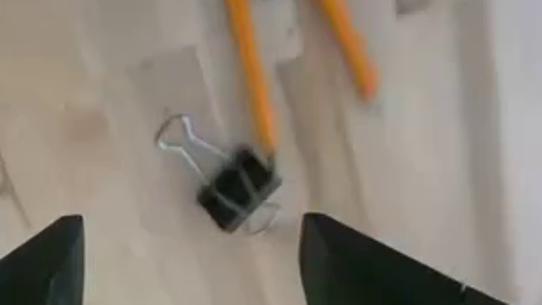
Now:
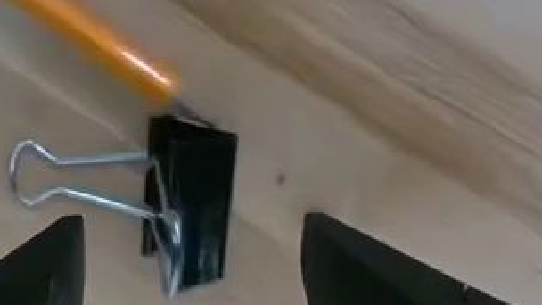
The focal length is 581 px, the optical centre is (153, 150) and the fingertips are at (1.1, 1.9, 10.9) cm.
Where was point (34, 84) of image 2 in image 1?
[209, 96]
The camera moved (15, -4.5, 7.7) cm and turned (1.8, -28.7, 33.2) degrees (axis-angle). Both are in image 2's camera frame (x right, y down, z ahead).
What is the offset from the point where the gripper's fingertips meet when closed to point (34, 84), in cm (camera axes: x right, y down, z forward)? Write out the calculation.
In image 1: (209, 96)
Lens distortion: small
Corrected for the turn = (209, 96) rotated by (-1.8, 28.7, -33.2) degrees = (482, -13)
Disparity in x = 482 − 34 = 448 px
Pixels from centre = 482 − 153 = 329 px
Depth = (focal length × move right − pixels from centre × move ahead) / disparity = (581 × 15 − 329 × 7.7) / 448 = (8715 − 2533.3) / 448 = 6181.7 / 448 = 13.8 cm
Right of the camera = (x − centre x) × depth / focal length = (34 − 153) × 13.8 / 581 = -2.8 cm
Down from the camera = (y − centre y) × depth / focal length = (84 − 150) × 13.8 / 581 = -1.6 cm
From the fingertips = (right, down, depth) − fingertips = (-2.8, -1.6, 13.8) − (1.1, 1.9, 10.9) = (-3.9, -3.5, 2.9) cm
Would the fingertips close on that exact spot? no
